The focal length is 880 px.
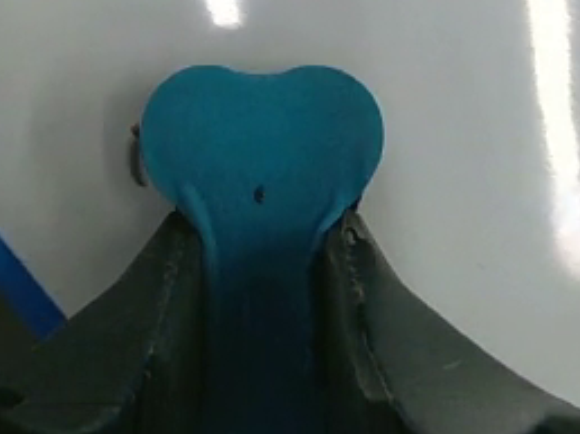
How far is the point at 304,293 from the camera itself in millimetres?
127

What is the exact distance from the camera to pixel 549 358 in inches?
6.44

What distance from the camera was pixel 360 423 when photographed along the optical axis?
8.3 cm

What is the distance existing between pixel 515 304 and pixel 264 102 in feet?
0.208

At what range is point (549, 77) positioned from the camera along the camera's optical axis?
6.21 inches

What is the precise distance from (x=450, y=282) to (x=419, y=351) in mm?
70

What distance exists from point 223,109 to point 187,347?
1.58 inches

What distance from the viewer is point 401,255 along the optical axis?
15.9 centimetres

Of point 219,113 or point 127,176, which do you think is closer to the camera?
point 219,113

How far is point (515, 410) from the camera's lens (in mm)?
78

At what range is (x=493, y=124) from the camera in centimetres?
15.8

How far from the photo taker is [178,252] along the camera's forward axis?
12.0 centimetres

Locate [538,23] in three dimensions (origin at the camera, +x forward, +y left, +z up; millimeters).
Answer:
(156, -45, 35)

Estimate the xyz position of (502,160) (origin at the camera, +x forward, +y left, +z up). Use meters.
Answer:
(0.159, -0.038, 0.010)

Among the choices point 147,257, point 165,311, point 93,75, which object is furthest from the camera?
point 93,75

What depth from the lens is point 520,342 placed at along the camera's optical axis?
16.3 cm

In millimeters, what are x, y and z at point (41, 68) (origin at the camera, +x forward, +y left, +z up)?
(149, 43, 26)

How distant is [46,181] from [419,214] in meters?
0.066

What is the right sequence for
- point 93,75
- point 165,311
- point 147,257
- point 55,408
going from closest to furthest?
1. point 55,408
2. point 165,311
3. point 147,257
4. point 93,75

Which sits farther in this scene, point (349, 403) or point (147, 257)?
point (147, 257)

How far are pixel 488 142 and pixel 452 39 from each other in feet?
0.064

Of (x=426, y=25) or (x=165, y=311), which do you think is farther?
(x=426, y=25)

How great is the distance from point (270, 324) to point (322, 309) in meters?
0.011
